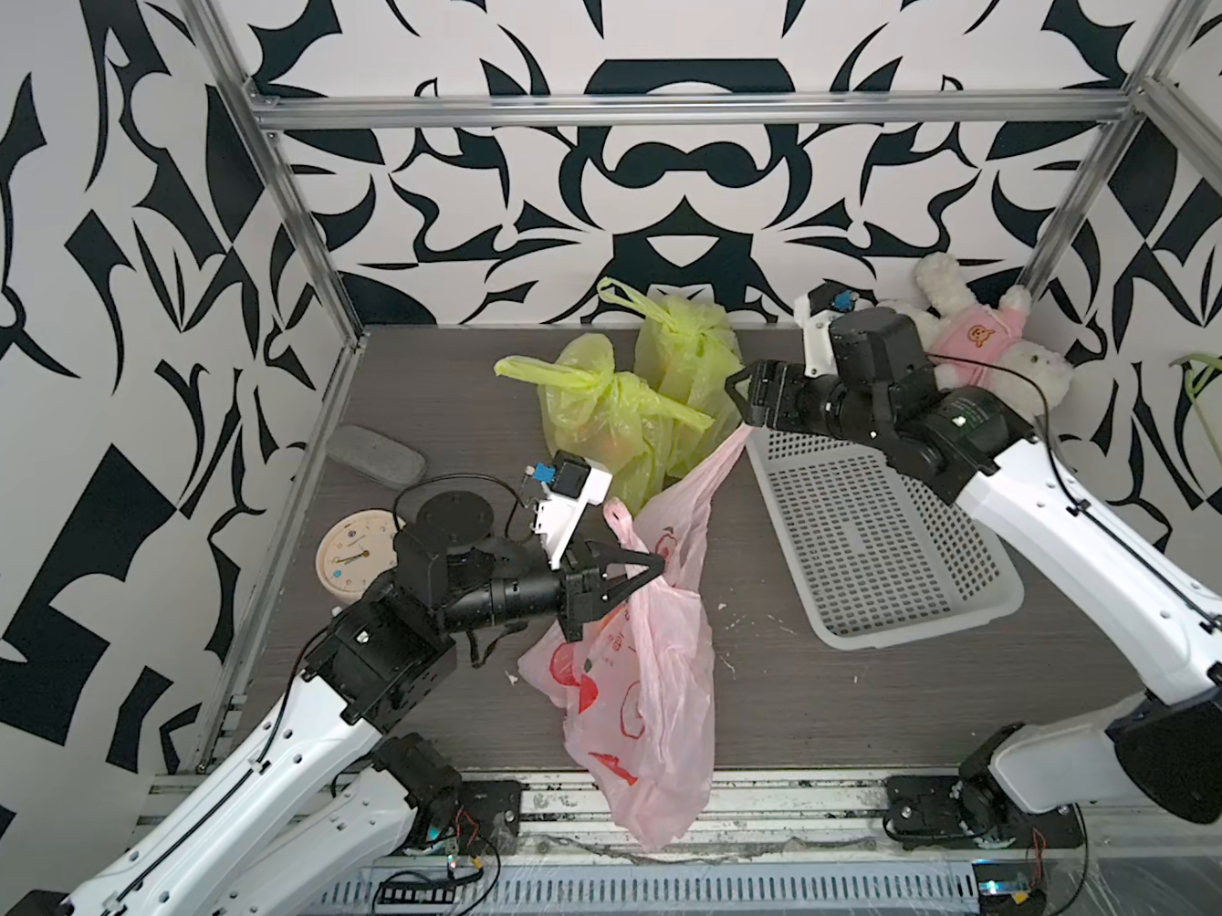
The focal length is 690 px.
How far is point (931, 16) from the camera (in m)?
0.870
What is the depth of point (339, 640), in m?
0.505
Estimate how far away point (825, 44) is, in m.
0.899
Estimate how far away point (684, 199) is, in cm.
107.9
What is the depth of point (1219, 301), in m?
0.817
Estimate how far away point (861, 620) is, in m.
0.891
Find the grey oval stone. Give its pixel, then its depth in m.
(395, 465), 1.008 m
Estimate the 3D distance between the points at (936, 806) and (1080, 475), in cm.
59.0
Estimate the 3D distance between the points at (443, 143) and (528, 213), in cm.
16.1
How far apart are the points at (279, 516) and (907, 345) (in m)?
0.938
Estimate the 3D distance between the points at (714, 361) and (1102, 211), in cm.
62.9
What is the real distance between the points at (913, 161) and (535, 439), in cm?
70.4
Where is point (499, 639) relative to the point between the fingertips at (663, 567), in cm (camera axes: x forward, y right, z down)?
-1.7, -14.5, 6.0
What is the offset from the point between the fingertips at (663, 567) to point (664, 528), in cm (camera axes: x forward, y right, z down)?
18.4, 0.5, 0.0
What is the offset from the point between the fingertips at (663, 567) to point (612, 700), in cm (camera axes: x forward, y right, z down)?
8.6, -5.0, 15.9
